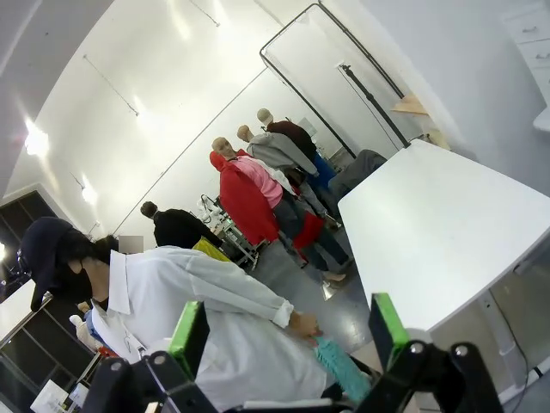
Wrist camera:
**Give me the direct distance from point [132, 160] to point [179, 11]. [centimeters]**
259.9

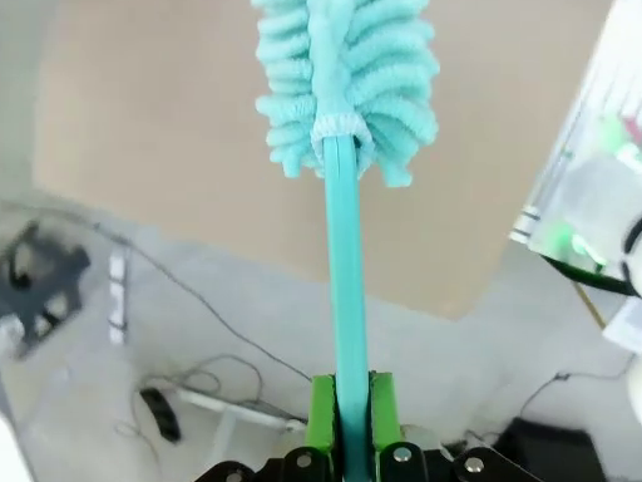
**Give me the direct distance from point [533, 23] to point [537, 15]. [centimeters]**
1.0

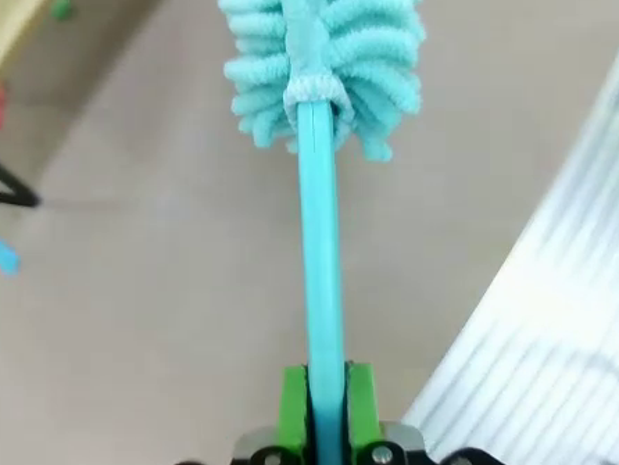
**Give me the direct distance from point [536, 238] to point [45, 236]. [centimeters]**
54.5

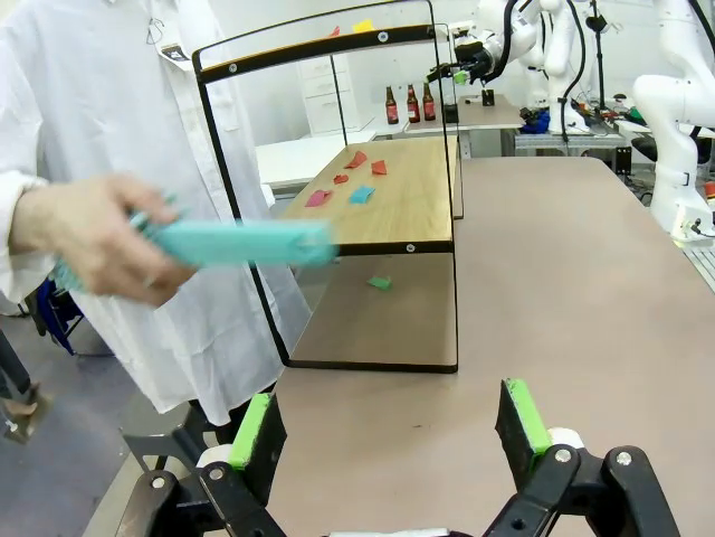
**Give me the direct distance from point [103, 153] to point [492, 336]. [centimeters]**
53.9

